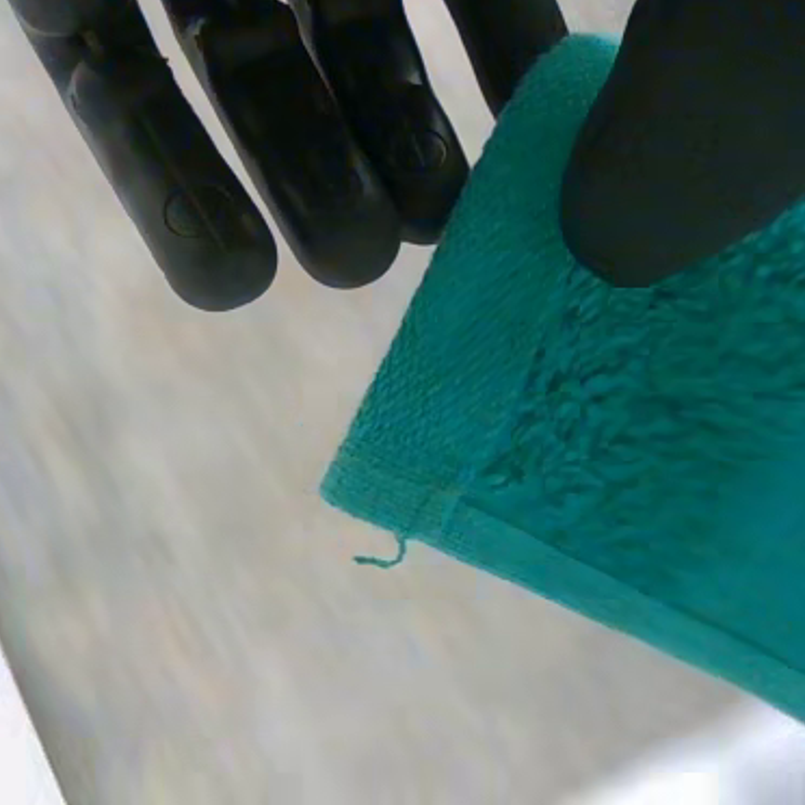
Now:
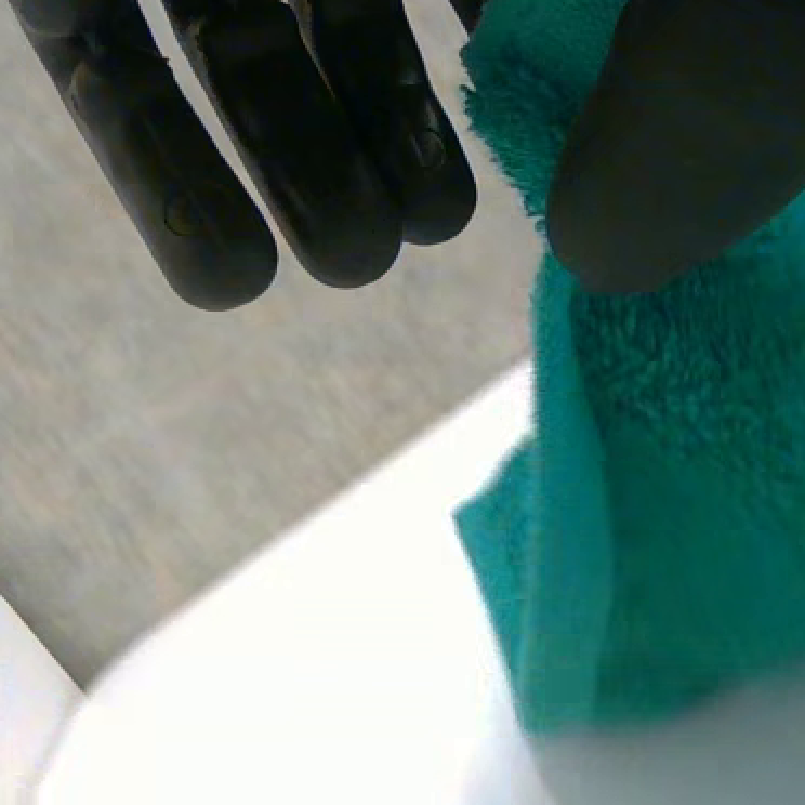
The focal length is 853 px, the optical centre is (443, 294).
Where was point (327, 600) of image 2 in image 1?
out of view
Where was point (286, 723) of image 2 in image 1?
out of view
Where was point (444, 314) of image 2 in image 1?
[631, 672]
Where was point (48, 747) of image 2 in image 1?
out of view
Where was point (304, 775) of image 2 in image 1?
out of view
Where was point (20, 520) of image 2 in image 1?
out of view
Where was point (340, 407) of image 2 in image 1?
[507, 761]
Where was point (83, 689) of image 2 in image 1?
out of view
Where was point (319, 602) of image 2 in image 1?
out of view
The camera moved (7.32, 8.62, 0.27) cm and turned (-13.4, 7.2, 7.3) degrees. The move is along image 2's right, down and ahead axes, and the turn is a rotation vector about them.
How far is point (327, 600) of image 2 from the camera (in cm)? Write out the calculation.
Match in image 1: out of view, so can't triangulate
Estimated depth ≈ 44.8 cm
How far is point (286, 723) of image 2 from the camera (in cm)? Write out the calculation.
Match in image 1: out of view, so can't triangulate
Estimated depth ≈ 35.4 cm
